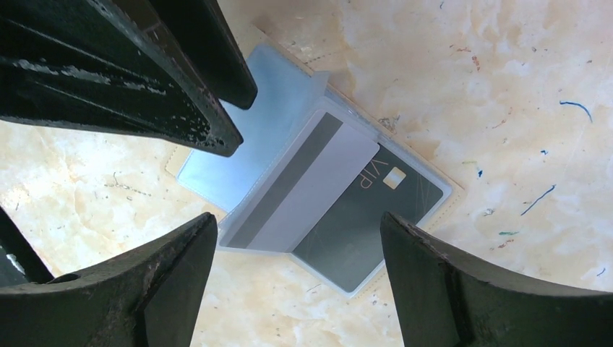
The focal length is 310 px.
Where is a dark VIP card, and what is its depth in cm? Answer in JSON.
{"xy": [339, 249], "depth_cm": 19.1}
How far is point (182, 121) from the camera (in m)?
0.11
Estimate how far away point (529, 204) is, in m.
0.18
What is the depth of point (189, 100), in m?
0.10
